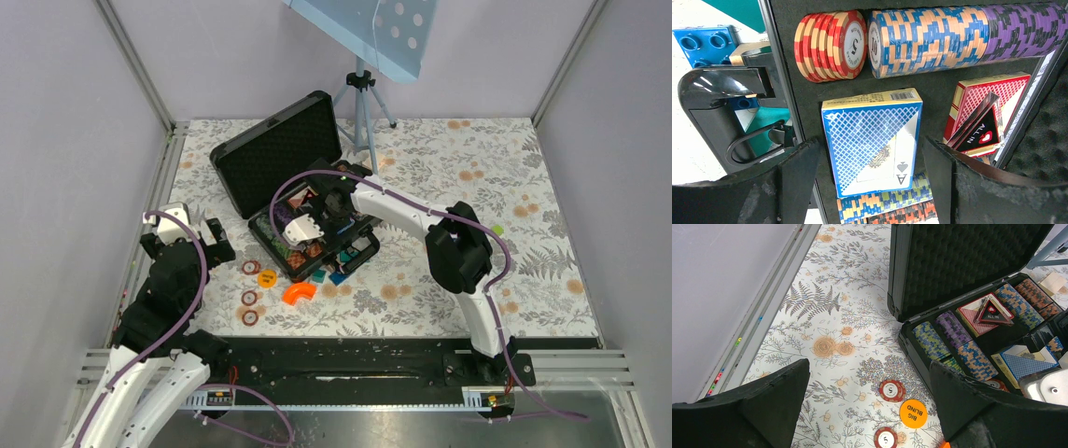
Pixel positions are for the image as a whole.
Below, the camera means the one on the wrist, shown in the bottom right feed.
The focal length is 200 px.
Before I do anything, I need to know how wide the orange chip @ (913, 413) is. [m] about 0.050 m
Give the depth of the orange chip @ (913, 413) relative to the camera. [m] about 0.351 m
